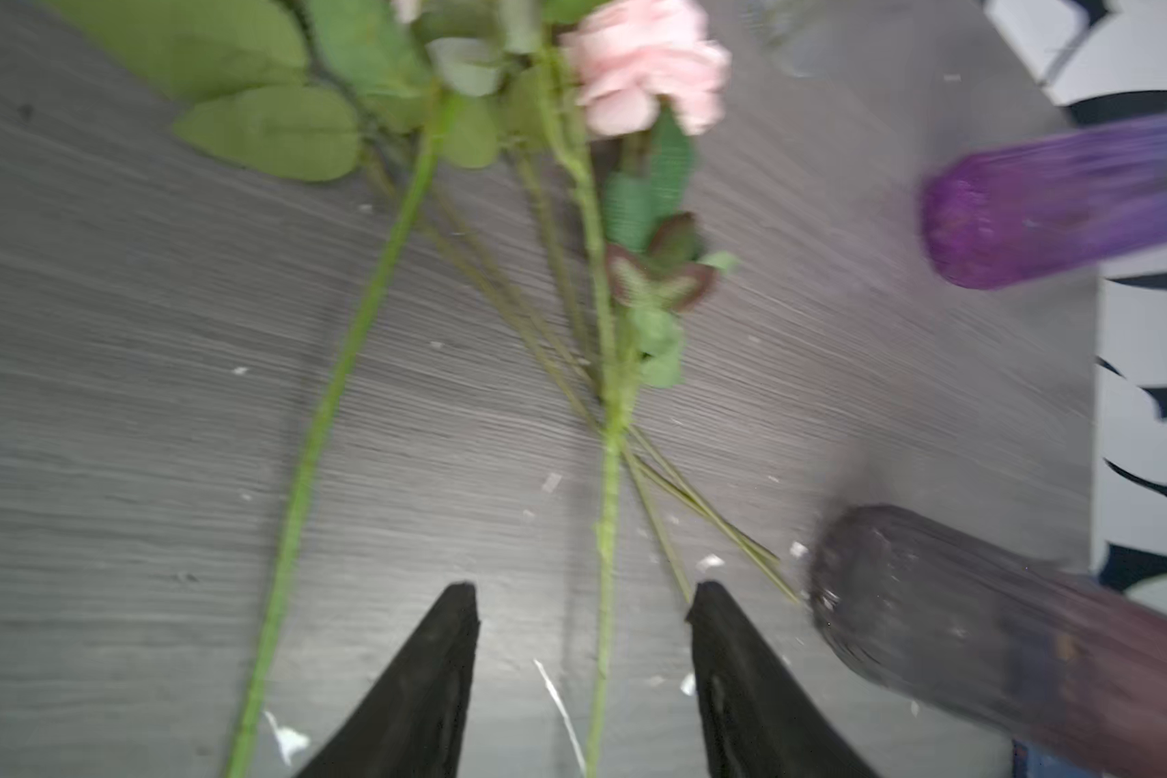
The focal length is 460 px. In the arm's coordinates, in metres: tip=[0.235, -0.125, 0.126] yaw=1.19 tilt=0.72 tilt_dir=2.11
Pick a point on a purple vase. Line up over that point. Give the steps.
Purple vase: at (1043, 207)
Where the gripper would land: (446, 501)
Offset right in the image ≈ 0.396 m
Offset up in the image ≈ 0.164 m
Image right, in the arm's axes = (cos(yaw), sin(yaw)) = (cos(1.19), sin(1.19)) = (0.372, 0.928)
Image up, in the arm's axes = (-sin(yaw), cos(yaw)) = (-0.928, 0.372)
Move = offset right · image right + offset up · image up = 0.396 · (0.372, 0.928) + 0.164 · (-0.928, 0.372) = (-0.005, 0.428) m
Goal = tip + move = (0.235, -0.125) + (-0.005, 0.428) = (0.230, 0.303) m
Distance to move = √((-0.005)² + 0.428²) = 0.428 m
Lined up before moving (within 0.02 m)? 0.428 ≥ 0.02, so no
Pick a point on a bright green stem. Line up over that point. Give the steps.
Bright green stem: at (319, 432)
Where the gripper would land: (446, 501)
Offset right in the image ≈ -0.049 m
Offset up in the image ≈ 0.030 m
Image right, in the arm's axes = (cos(yaw), sin(yaw)) = (cos(1.19), sin(1.19)) = (0.372, 0.928)
Image up, in the arm's axes = (-sin(yaw), cos(yaw)) = (-0.928, 0.372)
Move = offset right · image right + offset up · image up = -0.049 · (0.372, 0.928) + 0.030 · (-0.928, 0.372) = (-0.046, -0.034) m
Goal = tip + move = (0.235, -0.125) + (-0.046, -0.034) = (0.189, -0.159) m
Distance to move = √((-0.046)² + (-0.034)²) = 0.057 m
Lined up before moving (within 0.02 m)? 0.057 ≥ 0.02, so no
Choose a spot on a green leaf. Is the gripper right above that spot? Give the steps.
Green leaf: at (283, 130)
Where the gripper would land: (446, 501)
Offset right in the image ≈ -0.064 m
Offset up in the image ≈ 0.133 m
Image right, in the arm's axes = (cos(yaw), sin(yaw)) = (cos(1.19), sin(1.19)) = (0.372, 0.928)
Image up, in the arm's axes = (-sin(yaw), cos(yaw)) = (-0.928, 0.372)
Move = offset right · image right + offset up · image up = -0.064 · (0.372, 0.928) + 0.133 · (-0.928, 0.372) = (-0.147, -0.010) m
Goal = tip + move = (0.235, -0.125) + (-0.147, -0.010) = (0.088, -0.135) m
Distance to move = √((-0.147)² + (-0.010)²) = 0.147 m
Lined up (within 0.02 m)? 0.147 ≥ 0.02, so no
